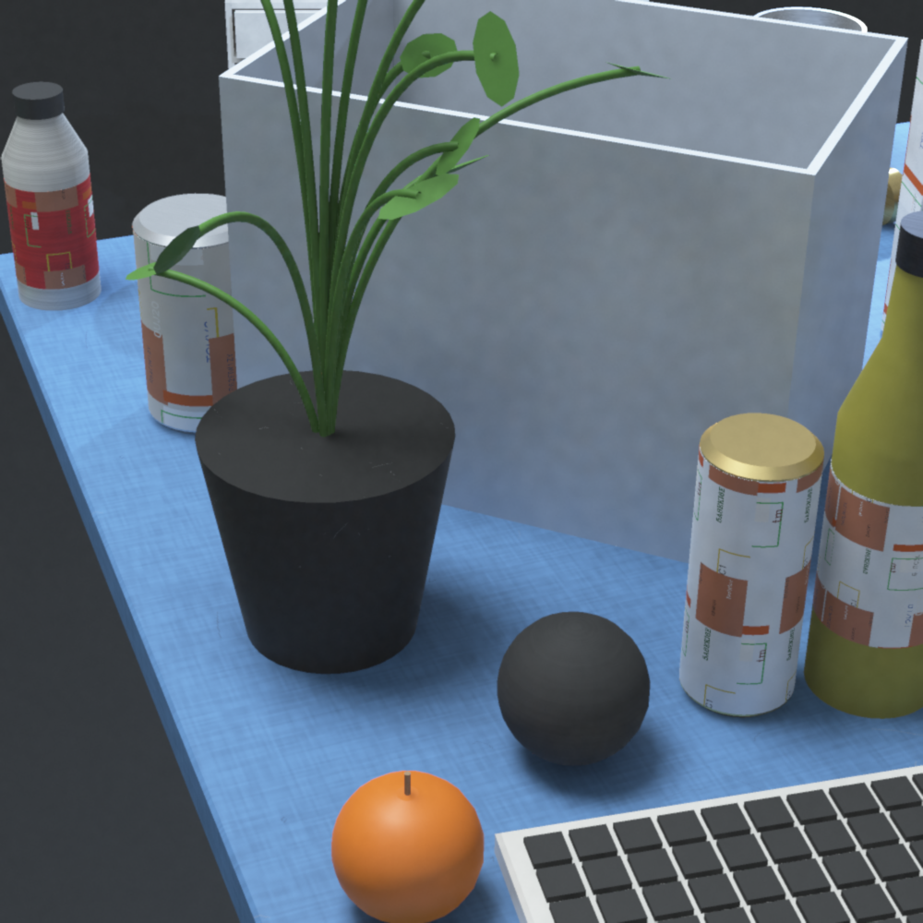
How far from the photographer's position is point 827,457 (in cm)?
104.6

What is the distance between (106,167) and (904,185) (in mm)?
2738

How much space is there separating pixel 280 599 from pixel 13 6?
12.879 feet

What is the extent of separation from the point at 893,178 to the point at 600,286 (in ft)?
1.541

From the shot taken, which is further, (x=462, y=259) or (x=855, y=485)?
(x=462, y=259)

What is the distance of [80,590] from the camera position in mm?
2471

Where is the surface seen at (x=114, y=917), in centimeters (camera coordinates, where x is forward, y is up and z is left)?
(197.4, -47.5, 36.2)

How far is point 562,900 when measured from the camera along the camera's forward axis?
2.433 ft

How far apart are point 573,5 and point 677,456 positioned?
0.921 ft

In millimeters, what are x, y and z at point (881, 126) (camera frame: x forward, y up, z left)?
(977, 173, -217)

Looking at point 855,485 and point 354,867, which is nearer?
point 354,867

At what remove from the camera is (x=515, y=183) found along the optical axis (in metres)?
0.898

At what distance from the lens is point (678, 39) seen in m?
1.039

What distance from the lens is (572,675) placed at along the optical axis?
792mm

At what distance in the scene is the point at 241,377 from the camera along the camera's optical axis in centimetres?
102.2

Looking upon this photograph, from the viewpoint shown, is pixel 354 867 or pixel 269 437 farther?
pixel 269 437

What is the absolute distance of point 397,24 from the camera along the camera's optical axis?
1.102 m
